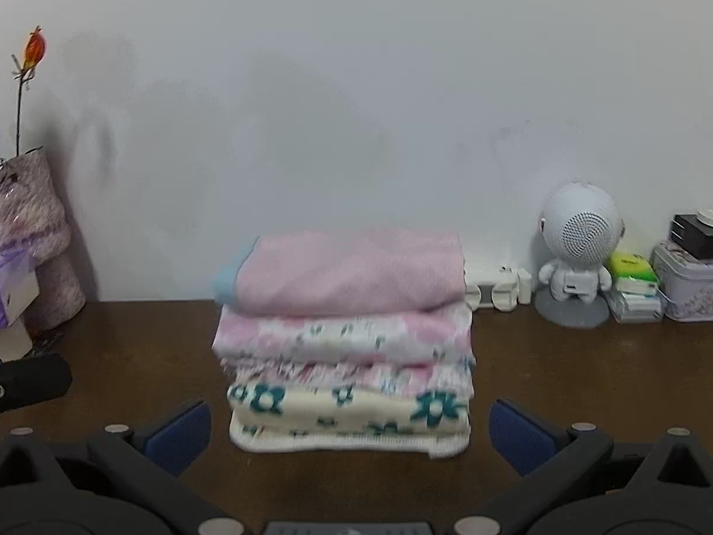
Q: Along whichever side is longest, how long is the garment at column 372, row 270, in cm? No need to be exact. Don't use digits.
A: Sixteen centimetres
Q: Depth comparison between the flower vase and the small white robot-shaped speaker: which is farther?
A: The flower vase
